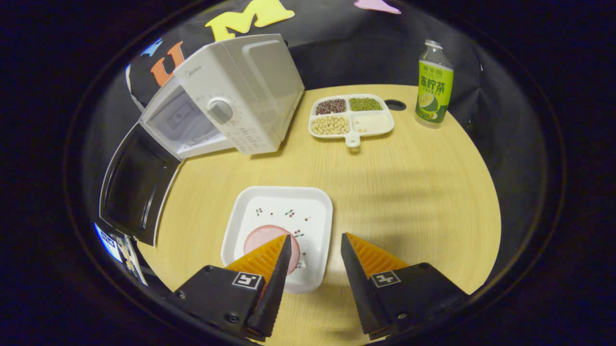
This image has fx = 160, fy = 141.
The distance between the camera and the spot at pixel <283, 86> comes out to 26.3 centimeters.
The depth of the spot at pixel <247, 203> minus the depth of the spot at pixel <410, 257> comes out to 9.9 centimeters.
Compared with the spot at pixel <419, 239>, the spot at pixel <254, 91> is farther from the lens by 4.4 centimeters.
In the comparison between the spot at pixel <224, 204> and the spot at pixel <364, 240>, the closer to the camera is the spot at pixel <364, 240>.
The Euclidean distance from the spot at pixel <224, 204> to the spot at pixel <419, 239> measures 31.1 centimeters.
The actual distance between the spot at pixel <364, 240> and the spot at pixel <410, 257> is close to 7.9 centimeters.
